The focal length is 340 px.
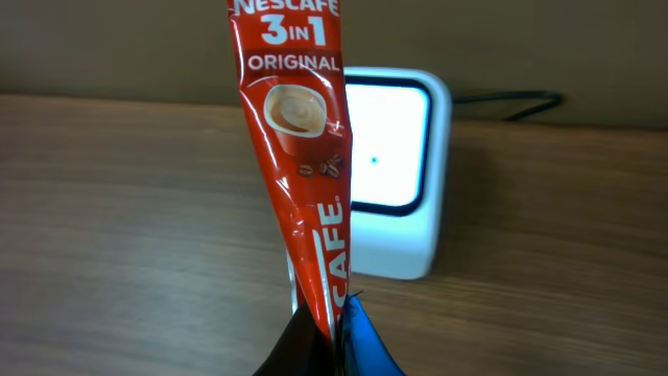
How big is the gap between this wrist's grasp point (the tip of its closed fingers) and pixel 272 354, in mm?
34

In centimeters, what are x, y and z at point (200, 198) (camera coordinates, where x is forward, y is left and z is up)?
(29.2, 11.2, -1.0)

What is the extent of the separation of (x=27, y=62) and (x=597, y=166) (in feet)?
1.77

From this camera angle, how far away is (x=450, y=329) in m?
0.22

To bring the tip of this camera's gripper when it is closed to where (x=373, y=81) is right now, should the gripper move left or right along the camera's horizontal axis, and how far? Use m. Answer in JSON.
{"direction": "right", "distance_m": 0.027}

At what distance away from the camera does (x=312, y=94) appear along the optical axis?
0.256 feet

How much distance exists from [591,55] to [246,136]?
0.900ft

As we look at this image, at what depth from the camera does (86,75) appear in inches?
13.83

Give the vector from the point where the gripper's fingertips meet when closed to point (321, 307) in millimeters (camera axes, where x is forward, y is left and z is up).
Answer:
(-19, 2, 8)

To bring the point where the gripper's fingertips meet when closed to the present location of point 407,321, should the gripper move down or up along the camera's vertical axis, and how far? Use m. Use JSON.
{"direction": "down", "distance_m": 0.055}

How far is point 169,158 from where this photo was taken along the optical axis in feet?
1.04

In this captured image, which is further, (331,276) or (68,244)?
(68,244)

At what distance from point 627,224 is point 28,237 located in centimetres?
48.2

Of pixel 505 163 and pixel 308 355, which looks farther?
pixel 505 163

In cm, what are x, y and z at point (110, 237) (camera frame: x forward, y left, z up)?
(28.6, 18.8, -4.3)

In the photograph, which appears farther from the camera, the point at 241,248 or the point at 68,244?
the point at 68,244

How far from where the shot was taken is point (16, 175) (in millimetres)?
332

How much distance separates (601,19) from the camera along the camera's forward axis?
0.20 metres

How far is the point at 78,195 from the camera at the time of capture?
0.31 metres

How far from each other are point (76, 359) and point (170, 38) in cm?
25.9

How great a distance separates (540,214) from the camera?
24.8 cm

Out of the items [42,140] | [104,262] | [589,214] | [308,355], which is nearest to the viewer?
[308,355]

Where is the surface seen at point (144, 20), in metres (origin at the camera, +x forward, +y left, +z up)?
(0.270, 0.150, 0.135)

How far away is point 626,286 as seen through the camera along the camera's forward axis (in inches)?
8.63

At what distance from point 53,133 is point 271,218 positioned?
0.885ft

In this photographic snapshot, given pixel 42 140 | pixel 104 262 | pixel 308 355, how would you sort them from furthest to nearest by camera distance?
pixel 42 140 → pixel 104 262 → pixel 308 355

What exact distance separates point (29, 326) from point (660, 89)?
19.82 inches
